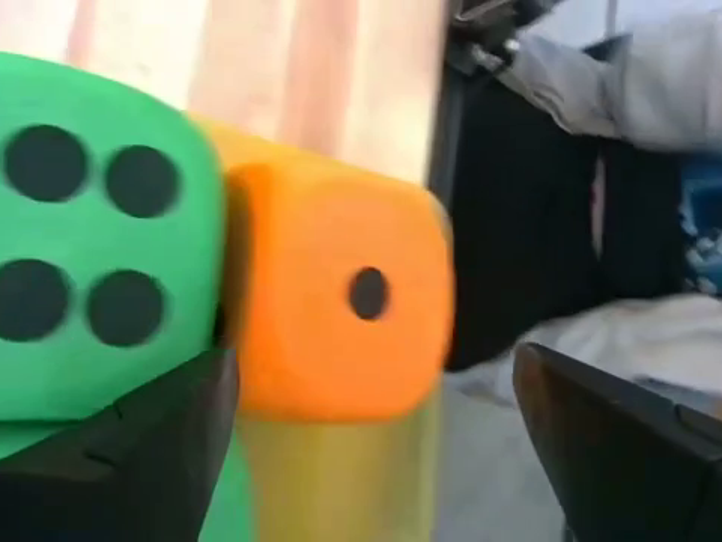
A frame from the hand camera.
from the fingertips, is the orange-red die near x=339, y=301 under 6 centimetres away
Yes
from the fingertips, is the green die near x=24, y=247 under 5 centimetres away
No
